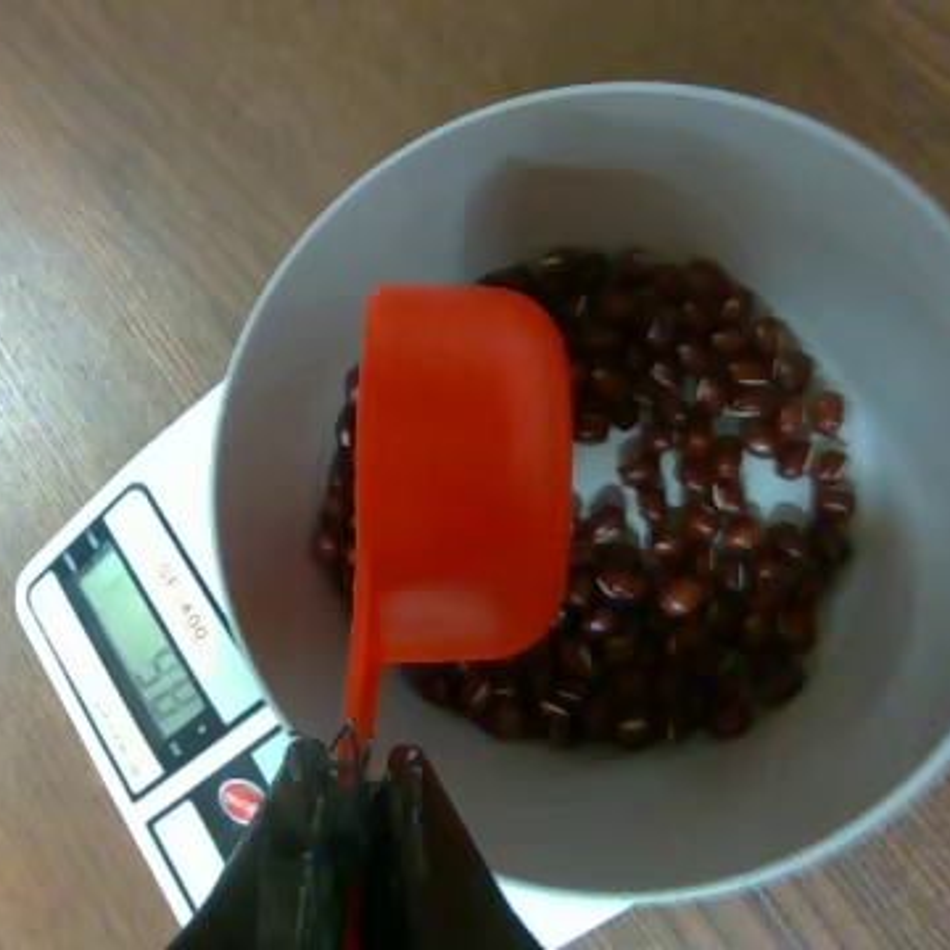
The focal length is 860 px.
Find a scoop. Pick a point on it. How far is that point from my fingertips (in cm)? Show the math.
Where the fingertips would meet: pixel (370, 788), depth ≈ 9.5 cm
Scoop: pixel (465, 405), depth ≈ 10.7 cm
Ahead = object depth − fingertip depth = 10.7 − 9.5 = 1.2 cm
Right of the fingertips ≈ 1.2 cm
Down from the fingertips ≈ -4.3 cm
Total distance = √(ahead² + right² + down²) = √(1.2² + 1.2² + (-4.3)²) = 4.6 cm
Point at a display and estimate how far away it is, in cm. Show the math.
Position in the image: (112, 595)
Opposite edges: (95, 560), (184, 725)
Apparent size = √((184 − 95)² + (725 − 560)²) = 187 px
True size ≈ 5.1 cm
Distance from the camera = focal length × true size / apparent size = 860 × 5.1 / 187 = 23.5 cm
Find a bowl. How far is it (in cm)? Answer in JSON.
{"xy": [676, 170], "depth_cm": 13.9}
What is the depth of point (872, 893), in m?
0.183
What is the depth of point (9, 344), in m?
0.275
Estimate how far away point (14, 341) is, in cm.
27.5
